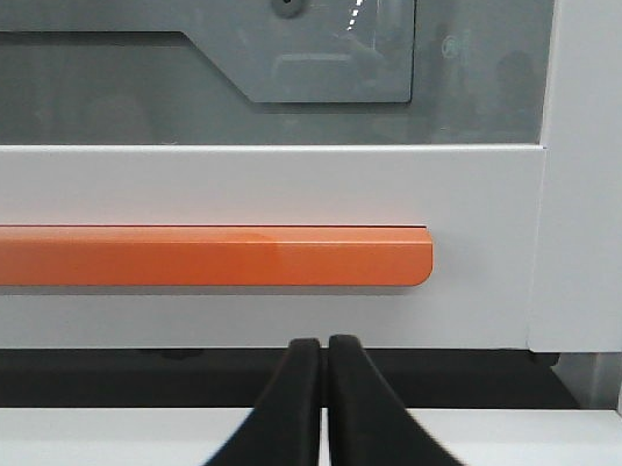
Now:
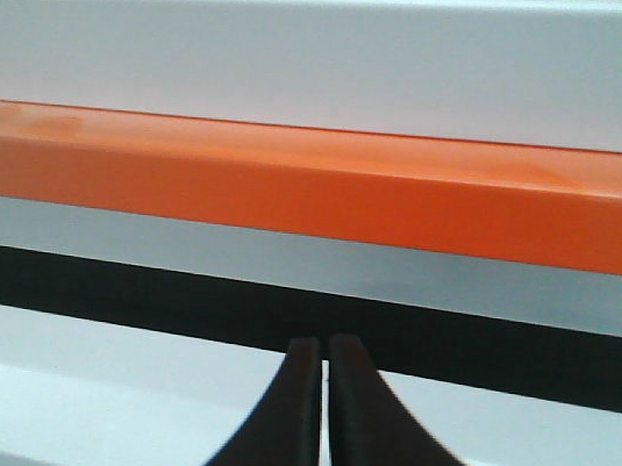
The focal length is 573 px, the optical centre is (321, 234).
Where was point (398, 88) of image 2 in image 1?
[175, 197]
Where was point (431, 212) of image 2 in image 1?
[198, 262]
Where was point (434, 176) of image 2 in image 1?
[196, 240]
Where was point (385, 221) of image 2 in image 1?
[171, 272]
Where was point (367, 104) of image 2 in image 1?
[159, 207]
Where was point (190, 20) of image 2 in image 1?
[44, 163]
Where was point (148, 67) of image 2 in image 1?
[14, 194]
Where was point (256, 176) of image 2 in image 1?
[86, 251]
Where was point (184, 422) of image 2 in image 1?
[30, 456]
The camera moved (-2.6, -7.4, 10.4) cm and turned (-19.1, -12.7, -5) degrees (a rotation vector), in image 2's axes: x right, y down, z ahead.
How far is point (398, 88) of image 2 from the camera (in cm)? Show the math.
In image 1: (175, 197)
Lens distortion: small
Without the rotation = (175, 197) rotated by (19.1, 12.7, 5) degrees = (312, -11)
Parallax in y = -11 - 88 = -99 px
Pixels from centre = -11 - 234 = -245 px
Depth = (focal length * move down - pixels from centre * move ahead) / parallax = (573 * (-7.4) - (-245) * 10.4) / (-99) = (-4240.2 - (-2548)) / (-99) = -1692.2 / (-99) = 17.1 cm
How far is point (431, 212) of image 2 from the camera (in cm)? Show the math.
In image 1: (198, 262)
Lens distortion: small
Without the rotation = (198, 262) rotated by (19.1, 12.7, 5) degrees = (332, 62)
Parallax in y = 62 - 212 = -150 px
Pixels from centre = 62 - 234 = -172 px
Depth = (focal length * move down - pixels from centre * move ahead) / parallax = (573 * (-7.4) - (-172) * 10.4) / (-150) = (-4240.2 - (-1788.8)) / (-150) = -2451.4 / (-150) = 16.3 cm
